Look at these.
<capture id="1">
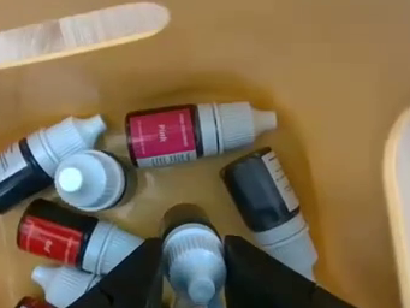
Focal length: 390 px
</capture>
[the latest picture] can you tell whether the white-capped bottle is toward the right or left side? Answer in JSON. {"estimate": "left"}
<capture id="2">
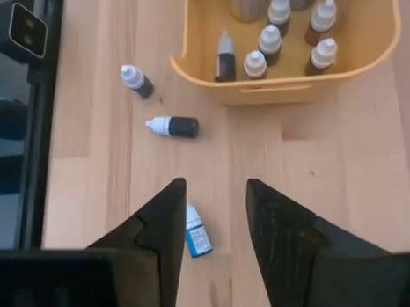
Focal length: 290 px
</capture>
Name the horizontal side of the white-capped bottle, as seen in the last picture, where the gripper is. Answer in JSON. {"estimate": "left"}
